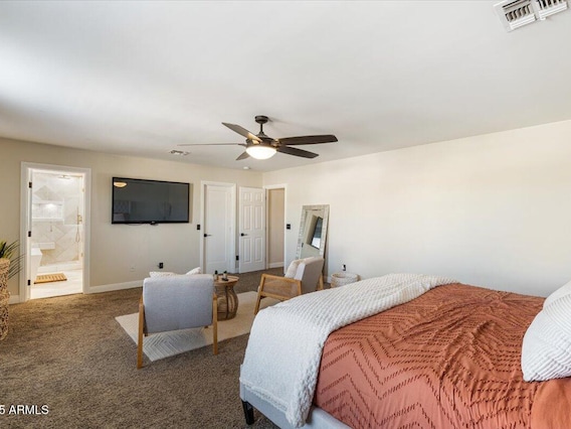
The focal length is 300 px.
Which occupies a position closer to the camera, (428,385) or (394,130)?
(428,385)

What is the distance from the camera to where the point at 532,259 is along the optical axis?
11.2 feet

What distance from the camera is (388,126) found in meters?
3.59

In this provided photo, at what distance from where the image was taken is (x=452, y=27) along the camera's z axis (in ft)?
5.71

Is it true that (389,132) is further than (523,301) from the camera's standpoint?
Yes

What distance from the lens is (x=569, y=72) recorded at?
219 centimetres

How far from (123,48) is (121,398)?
98.5 inches

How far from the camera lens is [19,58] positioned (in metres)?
2.23

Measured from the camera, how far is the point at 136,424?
6.54 feet

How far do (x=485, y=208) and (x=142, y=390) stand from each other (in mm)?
4237

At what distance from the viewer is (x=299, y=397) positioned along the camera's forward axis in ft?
5.00

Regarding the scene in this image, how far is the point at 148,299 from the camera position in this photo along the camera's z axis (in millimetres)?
2764

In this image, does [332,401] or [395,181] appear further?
[395,181]

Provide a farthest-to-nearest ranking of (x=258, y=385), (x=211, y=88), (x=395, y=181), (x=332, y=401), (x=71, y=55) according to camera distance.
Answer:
(x=395, y=181) → (x=211, y=88) → (x=71, y=55) → (x=258, y=385) → (x=332, y=401)

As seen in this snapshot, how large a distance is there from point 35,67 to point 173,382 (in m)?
2.69

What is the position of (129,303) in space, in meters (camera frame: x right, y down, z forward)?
(-2.37, 1.36, 4.63)

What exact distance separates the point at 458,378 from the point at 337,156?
4.57 m

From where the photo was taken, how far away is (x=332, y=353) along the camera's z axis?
154 cm

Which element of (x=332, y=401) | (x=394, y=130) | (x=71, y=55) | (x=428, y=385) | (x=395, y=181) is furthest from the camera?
(x=395, y=181)

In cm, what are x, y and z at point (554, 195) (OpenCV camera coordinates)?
(306, -21, 326)

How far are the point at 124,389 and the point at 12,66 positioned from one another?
262 cm

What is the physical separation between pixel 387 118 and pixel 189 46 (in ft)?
7.26

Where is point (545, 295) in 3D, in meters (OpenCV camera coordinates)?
(3.02, 0.94, 3.32)
